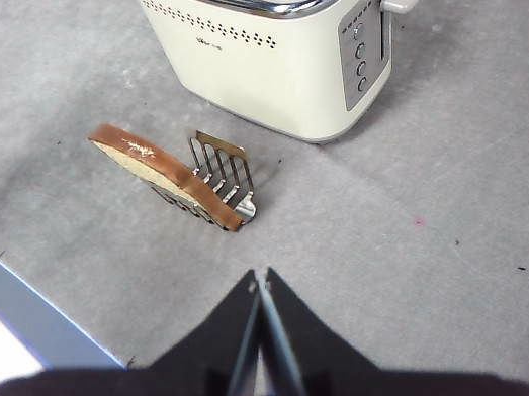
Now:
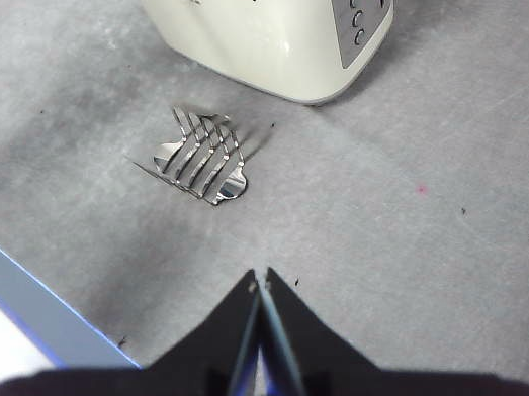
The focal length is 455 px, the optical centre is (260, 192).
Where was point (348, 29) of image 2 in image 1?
[353, 77]
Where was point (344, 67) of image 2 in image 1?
[347, 109]
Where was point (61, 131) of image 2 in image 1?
[77, 161]
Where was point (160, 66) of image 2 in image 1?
[174, 104]
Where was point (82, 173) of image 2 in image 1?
[96, 200]
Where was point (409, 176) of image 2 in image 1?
[406, 210]
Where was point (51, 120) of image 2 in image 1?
[67, 151]
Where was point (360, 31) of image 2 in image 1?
[363, 79]
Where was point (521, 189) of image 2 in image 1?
[509, 224]
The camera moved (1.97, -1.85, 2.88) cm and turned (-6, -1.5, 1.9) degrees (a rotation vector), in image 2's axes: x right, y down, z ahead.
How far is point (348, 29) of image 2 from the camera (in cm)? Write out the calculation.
Same point in image 1: (353, 77)
Lens distortion: small
Without the rotation = (353, 77) rotated by (6, 1.5, -1.9) degrees = (364, 21)
Disparity in x = 364 - 348 = 16 px
Pixels from centre = 364 - 260 = 104 px
Depth = (focal length * move right - pixels from centre * move ahead) / disparity = (455 * 1.97 - 104 * 2.88) / 16 = (896.35 - 299.52) / 16 = 596.83 / 16 = 37.3 cm
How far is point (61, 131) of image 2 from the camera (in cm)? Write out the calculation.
Same point in image 1: (77, 161)
Lens distortion: small
Without the rotation = (77, 161) rotated by (6, 1.5, -1.9) degrees = (87, 119)
Disparity in x = 87 - 61 = 26 px
Pixels from centre = 87 - 260 = -173 px
Depth = (focal length * move right - pixels from centre * move ahead) / disparity = (455 * 1.97 - (-173) * 2.88) / 26 = (896.35 - (-498.24)) / 26 = 1394.59 / 26 = 53.6 cm
